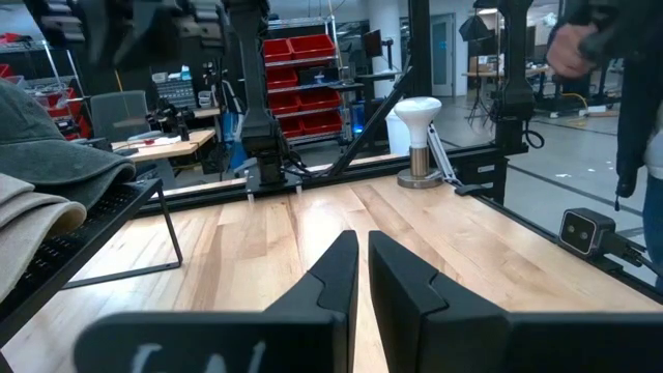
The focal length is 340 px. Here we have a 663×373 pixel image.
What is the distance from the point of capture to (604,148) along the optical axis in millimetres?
3550

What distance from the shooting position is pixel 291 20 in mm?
3827

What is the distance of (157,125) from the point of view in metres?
2.651

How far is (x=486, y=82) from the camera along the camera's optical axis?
4.198 m

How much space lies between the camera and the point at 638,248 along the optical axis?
1.183ft

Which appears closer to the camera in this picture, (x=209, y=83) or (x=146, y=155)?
(x=146, y=155)

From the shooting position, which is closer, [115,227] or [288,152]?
[115,227]

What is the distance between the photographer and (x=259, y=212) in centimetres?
67.2

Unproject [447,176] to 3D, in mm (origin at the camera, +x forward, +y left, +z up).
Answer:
(714, -240, 29)

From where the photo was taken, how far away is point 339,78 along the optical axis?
3.933 m

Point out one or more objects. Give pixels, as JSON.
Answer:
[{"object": "person", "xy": [640, 104]}]

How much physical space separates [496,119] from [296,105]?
3.308 meters

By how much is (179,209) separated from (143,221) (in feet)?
0.242

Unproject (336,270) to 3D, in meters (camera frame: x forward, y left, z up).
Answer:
(0.075, 0.000, -0.018)

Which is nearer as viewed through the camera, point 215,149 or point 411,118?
point 411,118

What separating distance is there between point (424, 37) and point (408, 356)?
788 millimetres

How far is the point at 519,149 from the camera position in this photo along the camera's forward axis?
2.850ft

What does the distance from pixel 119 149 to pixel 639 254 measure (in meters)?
2.557
